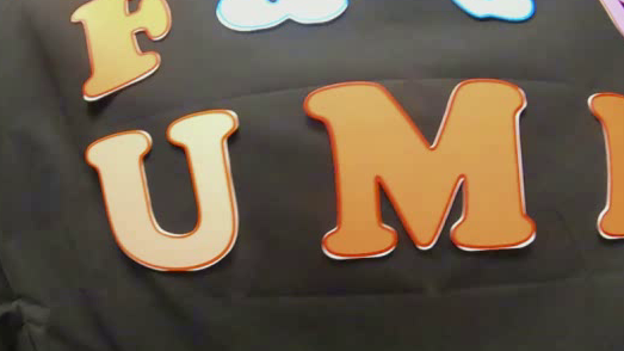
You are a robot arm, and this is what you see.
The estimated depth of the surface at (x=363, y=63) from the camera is 65.2 centimetres.
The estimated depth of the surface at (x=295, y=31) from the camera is 66.7 centimetres.
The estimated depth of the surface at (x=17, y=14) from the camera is 72.9 centimetres.
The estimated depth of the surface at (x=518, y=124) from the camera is 61.4 centimetres.
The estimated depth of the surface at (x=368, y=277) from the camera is 64.2 centimetres.
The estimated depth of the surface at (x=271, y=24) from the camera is 67.3 centimetres.
